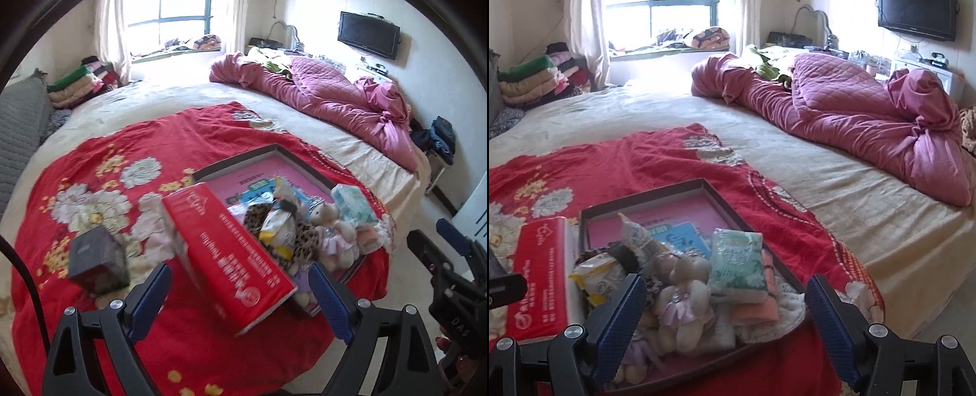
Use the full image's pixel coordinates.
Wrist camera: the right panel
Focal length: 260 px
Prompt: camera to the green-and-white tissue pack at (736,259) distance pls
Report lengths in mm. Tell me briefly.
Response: Maybe 234 millimeters.

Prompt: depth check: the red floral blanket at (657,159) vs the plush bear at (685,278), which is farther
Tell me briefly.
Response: The red floral blanket is more distant.

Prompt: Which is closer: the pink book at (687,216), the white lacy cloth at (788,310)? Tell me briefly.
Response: The white lacy cloth is the nearer one.

